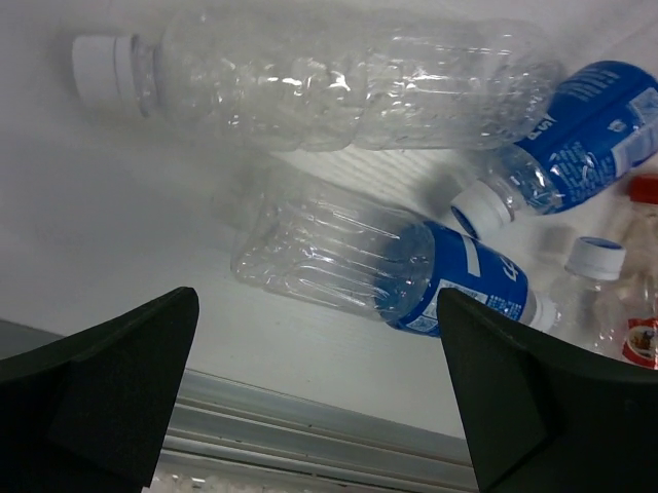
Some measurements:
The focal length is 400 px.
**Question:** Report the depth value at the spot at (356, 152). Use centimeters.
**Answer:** About 23.4 cm.

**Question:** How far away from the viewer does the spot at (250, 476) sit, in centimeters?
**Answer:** About 30.0 cm.

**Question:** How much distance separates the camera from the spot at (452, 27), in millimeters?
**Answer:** About 221 mm.

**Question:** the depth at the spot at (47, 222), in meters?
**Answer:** About 0.206 m.

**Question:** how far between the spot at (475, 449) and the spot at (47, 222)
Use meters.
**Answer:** About 0.222 m.

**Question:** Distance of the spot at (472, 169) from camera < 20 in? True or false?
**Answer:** True.

